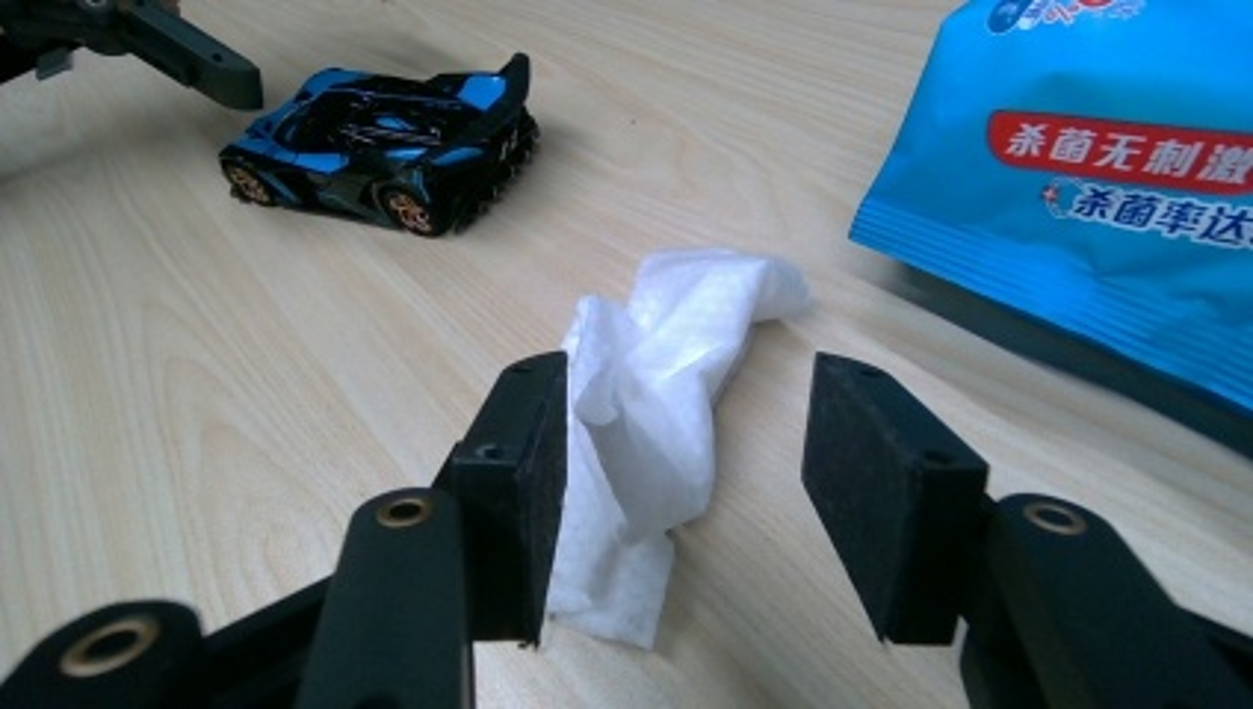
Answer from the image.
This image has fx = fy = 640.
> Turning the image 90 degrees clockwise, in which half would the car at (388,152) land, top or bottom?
Top
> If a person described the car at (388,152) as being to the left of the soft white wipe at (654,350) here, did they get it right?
Yes
